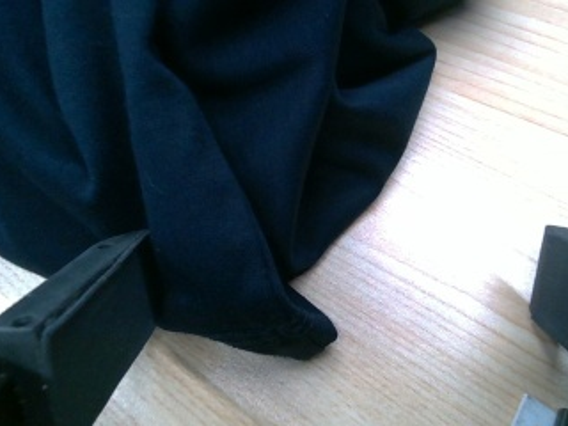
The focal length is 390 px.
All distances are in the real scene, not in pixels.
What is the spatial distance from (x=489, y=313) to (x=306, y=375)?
48 mm

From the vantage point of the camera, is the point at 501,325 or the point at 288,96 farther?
the point at 501,325

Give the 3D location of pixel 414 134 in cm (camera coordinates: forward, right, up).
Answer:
(12.2, 4.2, 2.6)

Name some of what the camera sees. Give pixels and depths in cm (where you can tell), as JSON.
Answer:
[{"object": "bench", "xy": [508, 160], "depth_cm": 11.5}, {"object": "black cloth", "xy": [199, 134]}]

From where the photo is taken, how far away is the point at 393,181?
4.48 inches

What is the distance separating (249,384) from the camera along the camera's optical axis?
3.58 inches

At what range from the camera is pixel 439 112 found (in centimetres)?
12.6

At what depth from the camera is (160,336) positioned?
0.098 m

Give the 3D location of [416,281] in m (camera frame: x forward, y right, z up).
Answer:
(0.099, 0.035, -0.018)

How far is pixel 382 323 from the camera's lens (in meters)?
0.095

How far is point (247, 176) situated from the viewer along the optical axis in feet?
0.239

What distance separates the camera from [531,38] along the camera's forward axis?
0.140 meters

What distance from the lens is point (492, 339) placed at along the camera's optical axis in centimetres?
9.1

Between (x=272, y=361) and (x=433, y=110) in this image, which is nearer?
(x=272, y=361)

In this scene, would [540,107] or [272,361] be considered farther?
[540,107]

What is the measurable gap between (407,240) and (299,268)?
0.031 metres

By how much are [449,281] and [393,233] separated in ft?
0.064
